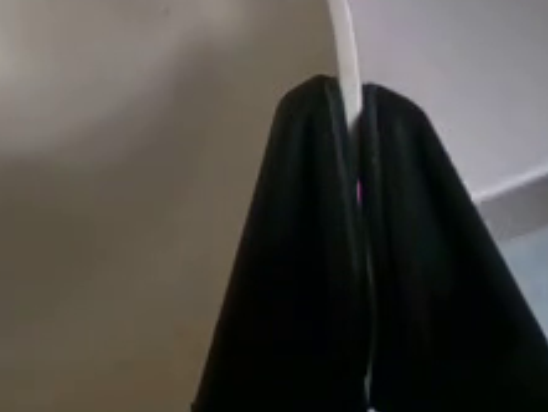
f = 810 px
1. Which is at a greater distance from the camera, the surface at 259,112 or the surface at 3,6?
Farther: the surface at 3,6
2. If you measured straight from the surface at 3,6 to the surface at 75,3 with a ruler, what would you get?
About 18 millimeters, straight-line.
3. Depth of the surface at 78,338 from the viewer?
Roughly 181 millimeters from the viewpoint.
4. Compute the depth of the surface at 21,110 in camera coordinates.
Approximately 193 millimeters.
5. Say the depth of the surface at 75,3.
It's 187 millimeters away.
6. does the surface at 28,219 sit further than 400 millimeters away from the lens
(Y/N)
N
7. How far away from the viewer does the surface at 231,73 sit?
Somewhere near 171 millimeters.
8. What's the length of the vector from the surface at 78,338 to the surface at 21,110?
It's about 56 millimeters.
